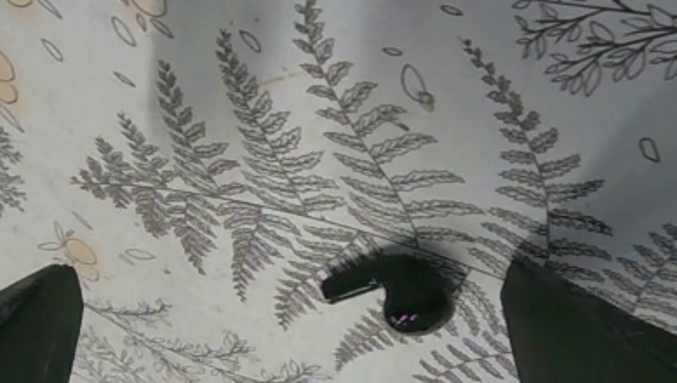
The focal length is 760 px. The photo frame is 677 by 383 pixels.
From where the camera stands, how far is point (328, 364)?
197 millimetres

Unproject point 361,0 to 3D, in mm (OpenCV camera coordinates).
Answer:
(4, -32, 127)

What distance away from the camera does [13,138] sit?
0.611 ft

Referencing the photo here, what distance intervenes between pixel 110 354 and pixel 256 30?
0.465 ft

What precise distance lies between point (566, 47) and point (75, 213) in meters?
0.134

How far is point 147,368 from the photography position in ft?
0.769

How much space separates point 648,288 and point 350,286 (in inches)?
2.40

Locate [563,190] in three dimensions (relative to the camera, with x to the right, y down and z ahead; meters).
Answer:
(0.040, 0.000, 0.136)

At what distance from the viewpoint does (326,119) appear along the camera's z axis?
14.5 centimetres

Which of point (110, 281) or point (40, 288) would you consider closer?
point (40, 288)

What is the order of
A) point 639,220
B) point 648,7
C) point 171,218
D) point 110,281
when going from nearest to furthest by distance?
point 648,7 < point 639,220 < point 171,218 < point 110,281

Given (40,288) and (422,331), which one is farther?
(422,331)

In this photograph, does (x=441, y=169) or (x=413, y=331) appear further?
(x=413, y=331)

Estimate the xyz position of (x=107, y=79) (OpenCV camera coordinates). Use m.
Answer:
(-0.050, -0.024, 0.161)

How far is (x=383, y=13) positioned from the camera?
12.7 centimetres

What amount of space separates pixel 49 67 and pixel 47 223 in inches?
2.22

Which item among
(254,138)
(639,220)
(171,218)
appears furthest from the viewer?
(171,218)

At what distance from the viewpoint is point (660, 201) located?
0.427 ft

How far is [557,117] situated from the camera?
12.7cm

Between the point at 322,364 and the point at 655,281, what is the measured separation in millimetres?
89

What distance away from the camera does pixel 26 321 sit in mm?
117

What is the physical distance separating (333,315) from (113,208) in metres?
0.062

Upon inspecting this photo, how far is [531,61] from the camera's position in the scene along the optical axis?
0.403ft
